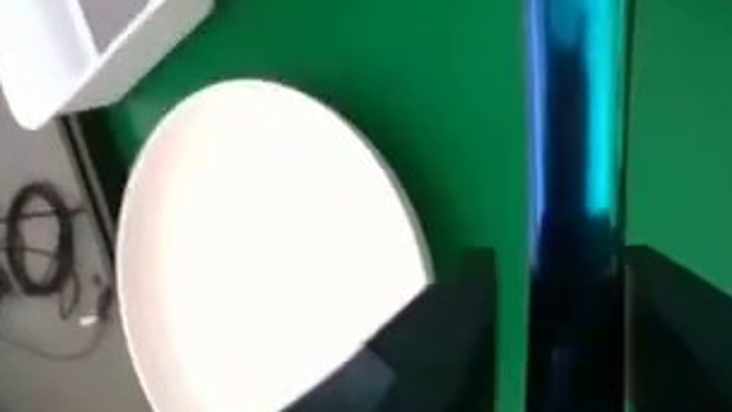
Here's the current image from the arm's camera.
Is the spot at [176, 181] less than 30 inches from the camera? Yes or no?
Yes.
Find the distance between the spot at [697, 401] and the camera.
About 2.9 inches.
How far from the spot at [697, 401] is the spot at [408, 169]?
About 10.2 inches.
Range to the spot at [562, 119]?
About 3.6 inches.
